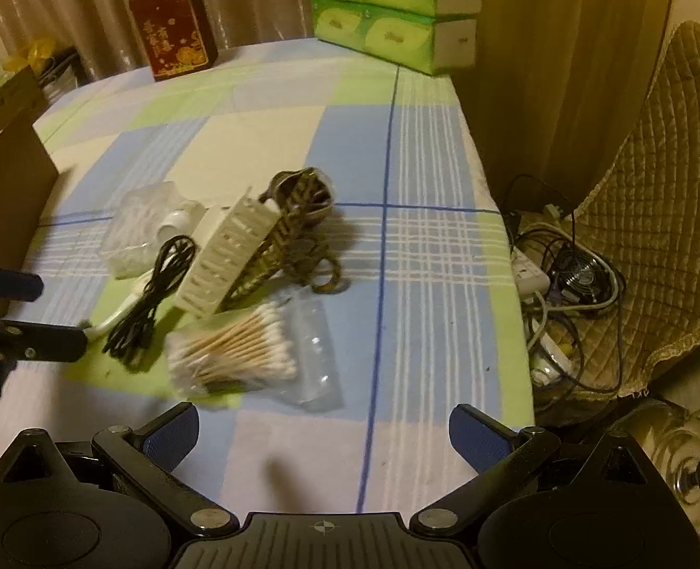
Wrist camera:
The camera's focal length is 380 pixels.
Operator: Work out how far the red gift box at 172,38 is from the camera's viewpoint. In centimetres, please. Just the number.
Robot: 50.5
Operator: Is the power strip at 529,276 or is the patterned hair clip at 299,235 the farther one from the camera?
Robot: power strip
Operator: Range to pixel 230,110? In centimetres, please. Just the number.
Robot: 45.1
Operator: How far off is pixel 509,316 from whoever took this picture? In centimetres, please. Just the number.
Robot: 24.5
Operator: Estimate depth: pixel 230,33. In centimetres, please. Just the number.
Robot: 137.6
